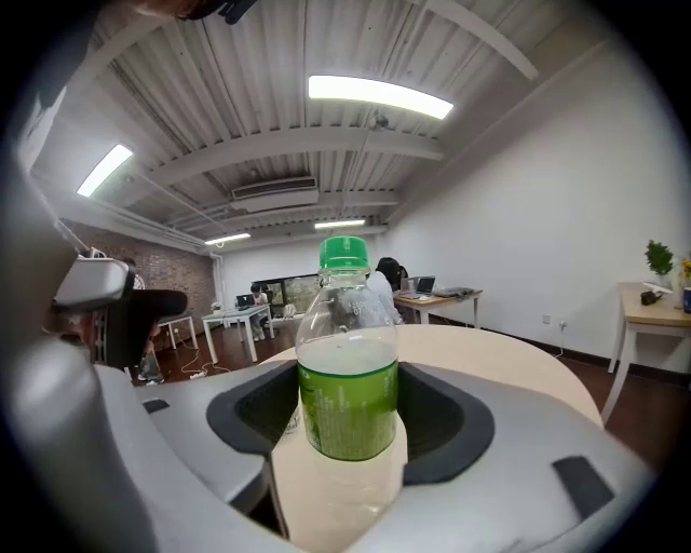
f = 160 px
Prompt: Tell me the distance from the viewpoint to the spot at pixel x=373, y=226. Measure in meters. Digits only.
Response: 4.81

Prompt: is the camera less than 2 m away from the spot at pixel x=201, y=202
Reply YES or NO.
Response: NO

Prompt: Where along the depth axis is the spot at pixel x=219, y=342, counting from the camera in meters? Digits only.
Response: 3.08

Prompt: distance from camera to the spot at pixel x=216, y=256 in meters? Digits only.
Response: 4.40

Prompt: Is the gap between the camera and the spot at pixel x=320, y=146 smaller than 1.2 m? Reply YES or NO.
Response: NO

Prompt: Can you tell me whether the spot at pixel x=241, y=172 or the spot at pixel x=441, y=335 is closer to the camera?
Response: spot at pixel x=441, y=335

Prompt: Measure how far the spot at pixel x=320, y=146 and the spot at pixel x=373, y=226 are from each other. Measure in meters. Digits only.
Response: 3.34

